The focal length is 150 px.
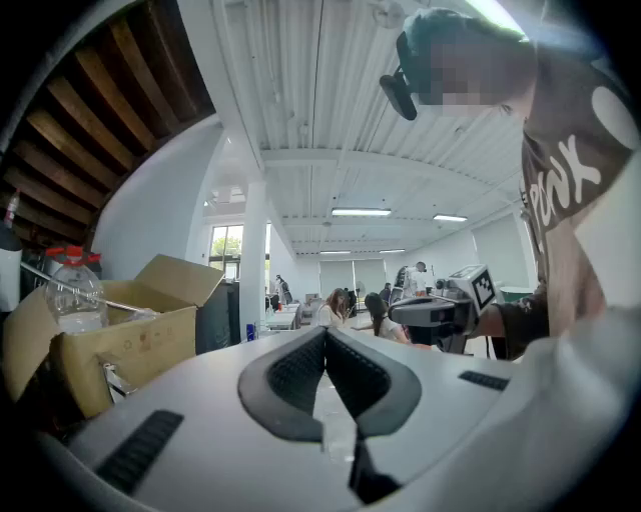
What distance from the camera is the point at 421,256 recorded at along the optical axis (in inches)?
185.21

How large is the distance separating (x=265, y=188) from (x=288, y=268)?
3.487 m

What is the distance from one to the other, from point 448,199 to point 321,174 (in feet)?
9.849

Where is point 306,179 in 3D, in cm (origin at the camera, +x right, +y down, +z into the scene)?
(-24.4, -124.3, 236.2)

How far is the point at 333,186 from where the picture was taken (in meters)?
2.310

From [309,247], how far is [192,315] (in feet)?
13.547

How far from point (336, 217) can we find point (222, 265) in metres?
4.705

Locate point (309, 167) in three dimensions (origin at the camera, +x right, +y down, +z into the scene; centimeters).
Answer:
(-17.6, -131.3, 210.5)

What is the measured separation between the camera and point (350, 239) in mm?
4697

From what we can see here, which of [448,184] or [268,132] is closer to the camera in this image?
[268,132]

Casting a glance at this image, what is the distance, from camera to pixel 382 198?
115.15 inches

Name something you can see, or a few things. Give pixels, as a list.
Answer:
- open cardboard box (109,340)

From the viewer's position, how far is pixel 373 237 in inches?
180.79

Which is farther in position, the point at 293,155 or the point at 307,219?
the point at 307,219

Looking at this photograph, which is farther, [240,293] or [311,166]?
[311,166]

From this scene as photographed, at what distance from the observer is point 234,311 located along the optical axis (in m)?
1.507

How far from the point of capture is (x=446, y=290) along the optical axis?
0.213m

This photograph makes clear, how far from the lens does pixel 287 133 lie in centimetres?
149.2
